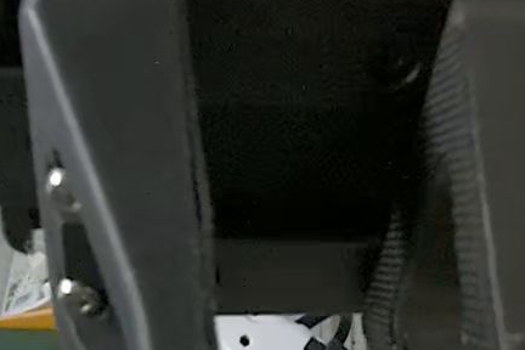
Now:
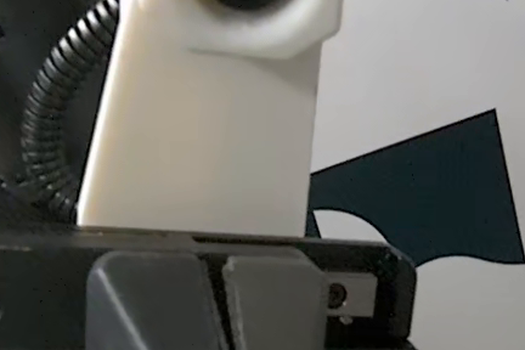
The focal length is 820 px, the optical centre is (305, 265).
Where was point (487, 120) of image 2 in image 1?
out of view
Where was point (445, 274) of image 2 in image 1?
out of view
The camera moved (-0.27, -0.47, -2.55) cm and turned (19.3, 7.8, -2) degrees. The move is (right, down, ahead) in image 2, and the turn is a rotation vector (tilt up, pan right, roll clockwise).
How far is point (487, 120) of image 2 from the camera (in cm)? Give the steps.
Match in image 1: out of view, so can't triangulate
Depth by eye ≈ 66.2 cm
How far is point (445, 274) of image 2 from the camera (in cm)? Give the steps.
Match in image 1: out of view, so can't triangulate
Depth by eye ≈ 71.1 cm
